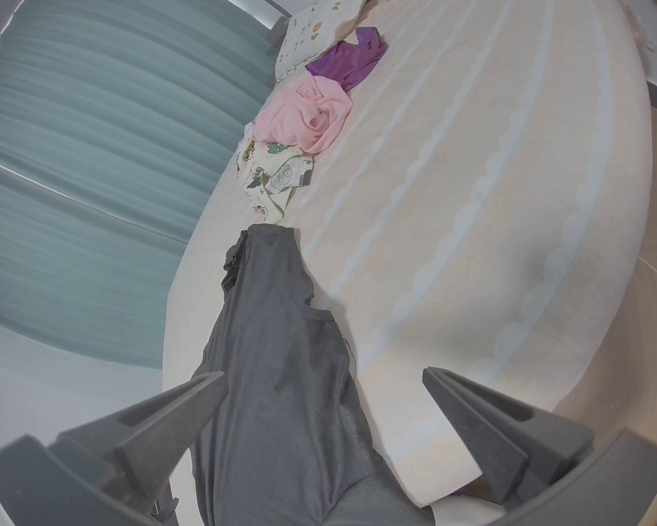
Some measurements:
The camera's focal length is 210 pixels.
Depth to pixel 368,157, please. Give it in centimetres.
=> 26.1 centimetres
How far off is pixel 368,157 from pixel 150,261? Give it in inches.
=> 74.0 inches
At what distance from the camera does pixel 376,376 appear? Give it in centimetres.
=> 16.4 centimetres
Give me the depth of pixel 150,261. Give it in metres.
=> 1.410 metres
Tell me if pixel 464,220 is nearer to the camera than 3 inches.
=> nope
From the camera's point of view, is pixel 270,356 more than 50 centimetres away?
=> nope
